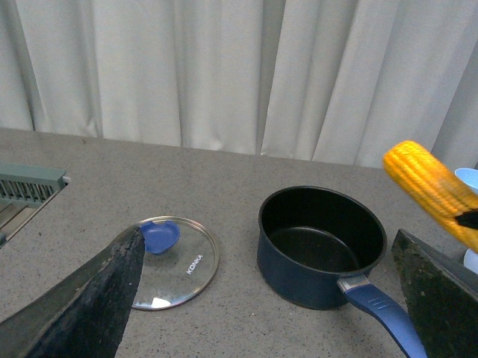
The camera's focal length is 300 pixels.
**Is the pot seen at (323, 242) higher or lower than the gripper's aim point in the wrist camera, and by what distance? No need to be exact. Spell it out.**
Two hundred fifty-eight millimetres down.

**Checking alignment with the corn: does the arm go left or right?**
Right.

**Where does the pot sit laterally compared with the fingertips? No need to be exact. Spell it out.**
One hundred twenty-eight millimetres to the right.

**Distance the end effector must still advance to draw level with the pot? No need to be exact. Spell it out.**
Two hundred ninety-three millimetres.

